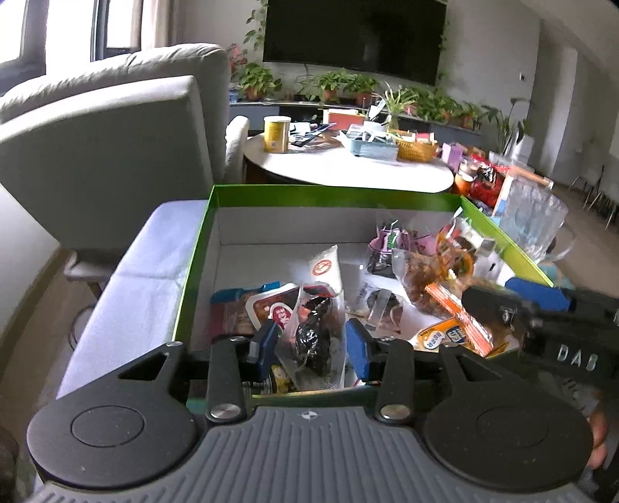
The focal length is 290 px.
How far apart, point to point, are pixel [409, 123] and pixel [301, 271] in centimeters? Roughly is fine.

Close to 249 cm.

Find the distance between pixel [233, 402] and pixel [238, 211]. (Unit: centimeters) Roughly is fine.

Straight line: 23 cm.

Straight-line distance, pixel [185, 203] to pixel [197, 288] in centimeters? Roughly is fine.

~23 cm

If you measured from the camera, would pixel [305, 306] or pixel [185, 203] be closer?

Looks like pixel [305, 306].

